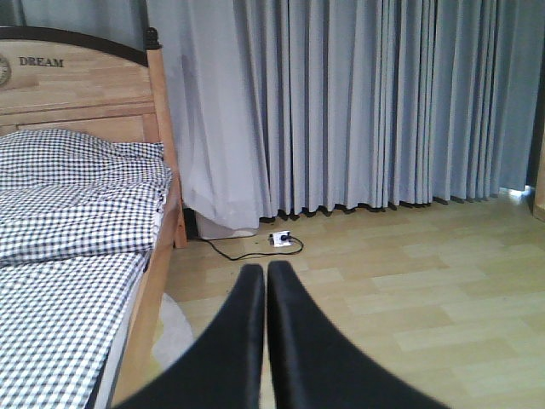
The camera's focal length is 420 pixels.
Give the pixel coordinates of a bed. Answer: column 77, row 256
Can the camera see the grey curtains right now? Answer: Yep.
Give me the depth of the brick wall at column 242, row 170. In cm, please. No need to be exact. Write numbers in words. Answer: Not in this picture.
